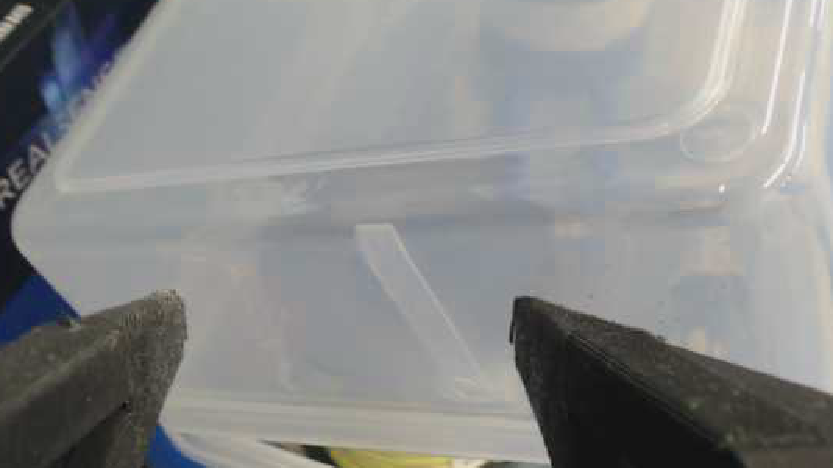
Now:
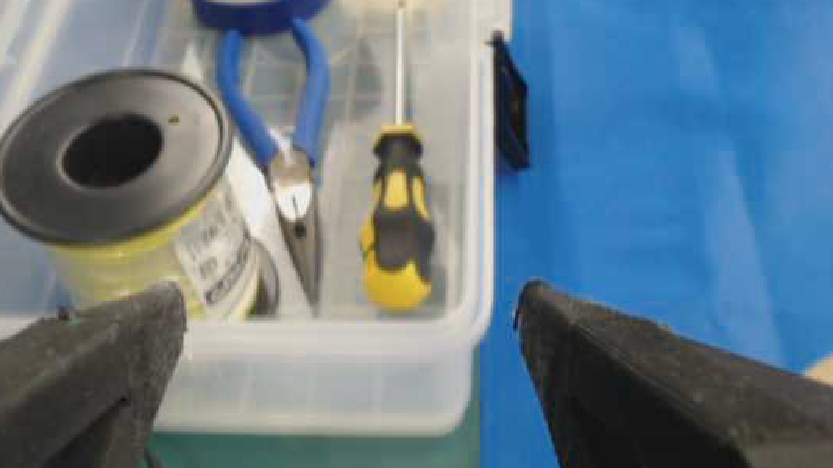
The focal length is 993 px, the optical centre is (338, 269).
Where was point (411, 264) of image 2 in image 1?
hidden
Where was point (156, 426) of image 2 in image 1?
out of view
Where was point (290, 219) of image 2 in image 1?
hidden
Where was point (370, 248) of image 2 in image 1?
hidden
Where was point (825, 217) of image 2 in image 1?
out of view
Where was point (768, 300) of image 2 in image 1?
out of view
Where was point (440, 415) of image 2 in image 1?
out of view
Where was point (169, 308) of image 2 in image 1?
on the gripper
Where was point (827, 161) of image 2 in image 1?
out of view
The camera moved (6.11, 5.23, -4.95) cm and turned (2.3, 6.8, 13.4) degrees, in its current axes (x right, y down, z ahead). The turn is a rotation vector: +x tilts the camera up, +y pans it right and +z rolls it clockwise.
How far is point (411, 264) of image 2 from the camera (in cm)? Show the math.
Same point in image 1: hidden, so can't triangulate
Estimated depth ≈ 36.5 cm
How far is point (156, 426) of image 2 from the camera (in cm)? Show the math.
Same point in image 1: out of view, so can't triangulate
Estimated depth ≈ 36.5 cm
